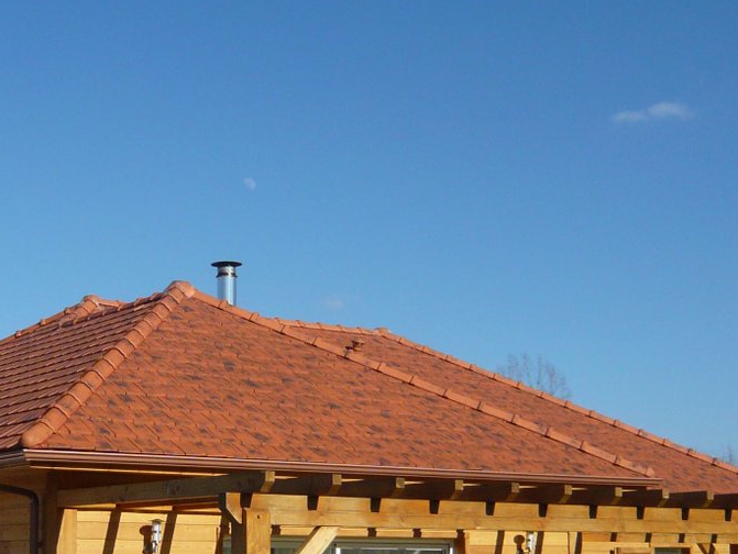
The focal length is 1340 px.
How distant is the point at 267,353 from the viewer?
14353mm

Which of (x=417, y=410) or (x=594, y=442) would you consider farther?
(x=594, y=442)

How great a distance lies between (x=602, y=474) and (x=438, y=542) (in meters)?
2.07

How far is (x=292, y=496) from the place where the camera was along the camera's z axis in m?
9.02

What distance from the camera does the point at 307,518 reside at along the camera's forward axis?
9085mm

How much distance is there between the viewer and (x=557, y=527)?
10804mm

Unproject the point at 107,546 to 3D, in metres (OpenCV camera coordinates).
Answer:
(-2.15, 2.22, 10.78)

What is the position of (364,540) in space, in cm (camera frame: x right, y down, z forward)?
(-3, 241, 1223)

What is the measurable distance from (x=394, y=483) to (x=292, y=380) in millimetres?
4351

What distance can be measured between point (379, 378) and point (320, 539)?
603cm

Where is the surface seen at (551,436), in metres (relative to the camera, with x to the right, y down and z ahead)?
(1.98, 1.77, 14.96)

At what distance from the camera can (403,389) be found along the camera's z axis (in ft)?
48.8

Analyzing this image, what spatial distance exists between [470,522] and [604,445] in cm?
757

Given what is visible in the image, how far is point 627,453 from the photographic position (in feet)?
58.6

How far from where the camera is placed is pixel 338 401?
13.7 meters

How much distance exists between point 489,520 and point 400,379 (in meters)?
4.93

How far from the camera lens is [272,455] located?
458 inches

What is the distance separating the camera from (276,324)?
15.5m

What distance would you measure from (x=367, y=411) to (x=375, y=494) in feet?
13.9
